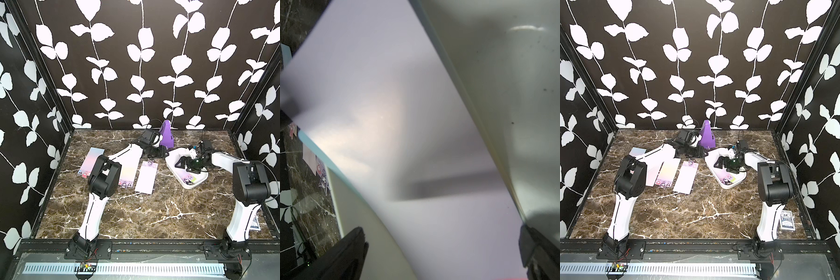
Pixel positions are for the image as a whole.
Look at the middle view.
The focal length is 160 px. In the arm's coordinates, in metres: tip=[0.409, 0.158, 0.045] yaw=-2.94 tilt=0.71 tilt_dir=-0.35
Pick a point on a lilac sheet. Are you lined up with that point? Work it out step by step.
Lilac sheet: at (414, 121)
Going straight down, the gripper lands at: (458, 218)
Offset right in the picture: about -0.012 m
Offset up in the picture: about 0.063 m
Picture right, in the arm's axes = (cos(yaw), sin(yaw)) = (cos(-2.94), sin(-2.94)) = (-0.980, -0.200)
Picture up, in the arm's axes = (-sin(yaw), cos(yaw)) = (0.200, -0.980)
Move = offset right * picture right + offset up * picture up = -0.012 * (-0.980, -0.200) + 0.063 * (0.200, -0.980) = (0.024, -0.059) m
Goal = tip + move = (0.409, 0.158) + (0.024, -0.059) = (0.433, 0.099) m
Distance to move = sqrt(0.024^2 + (-0.059)^2) = 0.064 m
Lined up (within 0.02 m)? 0.064 >= 0.02, so no
